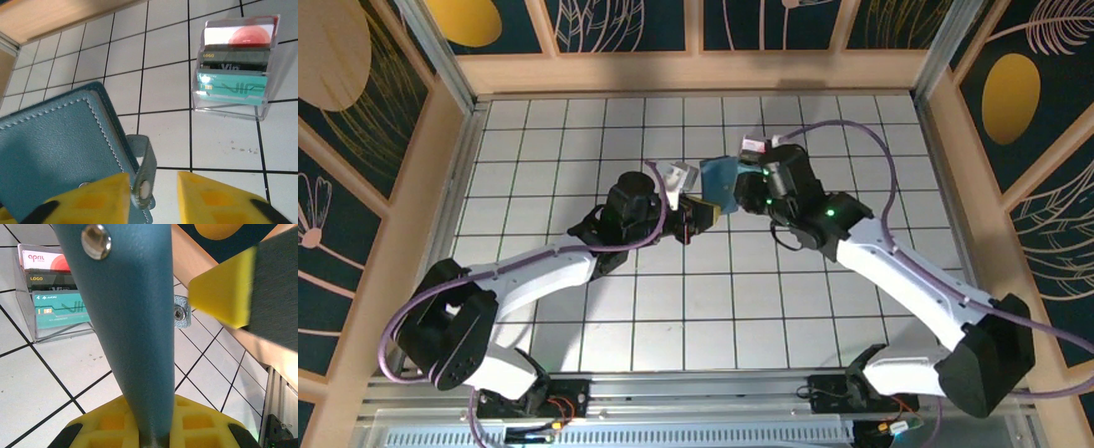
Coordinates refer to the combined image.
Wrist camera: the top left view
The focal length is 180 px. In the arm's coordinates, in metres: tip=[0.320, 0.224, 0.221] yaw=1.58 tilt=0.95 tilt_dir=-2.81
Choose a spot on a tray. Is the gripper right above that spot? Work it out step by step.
Tray: pixel (236, 70)
Where the gripper would land: (152, 182)
Offset right in the image ≈ 0.063 m
Offset up in the image ≈ 0.149 m
Image right, in the arm's axes = (cos(yaw), sin(yaw)) = (cos(1.58), sin(1.58)) = (-0.009, 1.000)
Image up, in the arm's axes = (-sin(yaw), cos(yaw)) = (-1.000, -0.009)
Move = offset right · image right + offset up · image up = 0.063 · (-0.009, 1.000) + 0.149 · (-1.000, -0.009) = (-0.150, 0.062) m
Target = tip + move = (0.320, 0.224) + (-0.150, 0.062) = (0.170, 0.286) m
Distance to move = √((-0.150)² + 0.062²) = 0.162 m
Lined up (within 0.02 m)? 0.162 ≥ 0.02, so no
